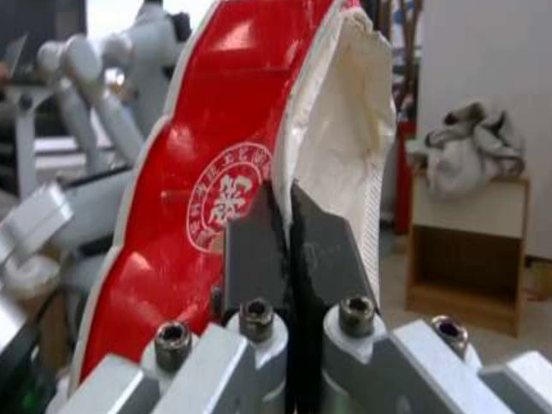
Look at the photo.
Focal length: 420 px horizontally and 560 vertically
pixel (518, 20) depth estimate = 89.8 inches
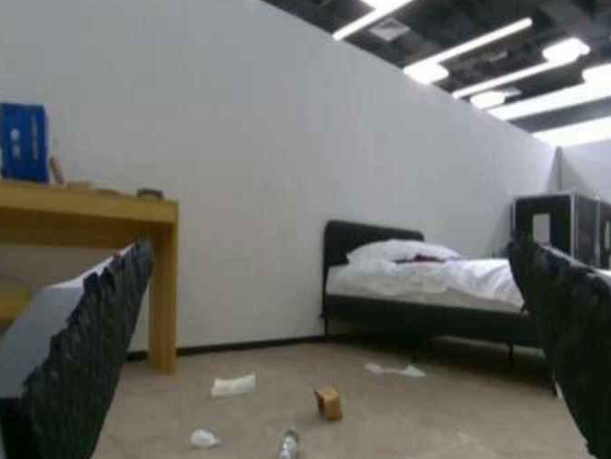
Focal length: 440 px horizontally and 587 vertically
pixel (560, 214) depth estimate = 217.5 inches
